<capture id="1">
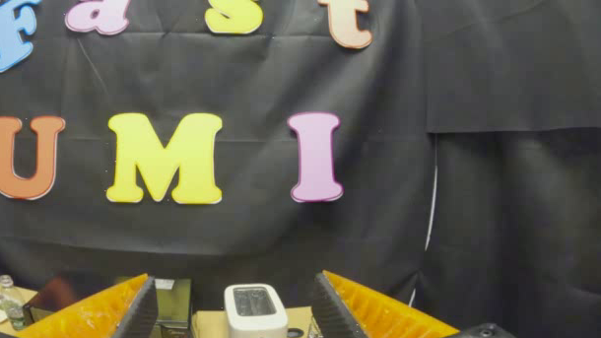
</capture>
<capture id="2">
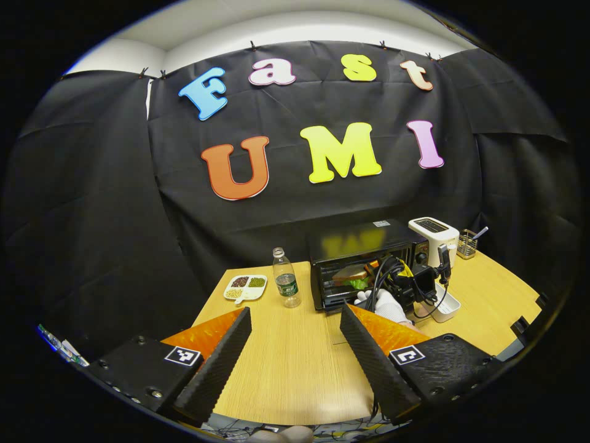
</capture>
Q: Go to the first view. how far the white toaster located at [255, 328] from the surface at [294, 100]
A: 72.6 centimeters.
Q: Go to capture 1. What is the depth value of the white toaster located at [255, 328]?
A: 53.2 centimeters.
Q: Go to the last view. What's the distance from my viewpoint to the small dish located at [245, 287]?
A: 63.0 centimeters.
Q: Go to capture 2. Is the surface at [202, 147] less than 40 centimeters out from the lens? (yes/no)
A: No.
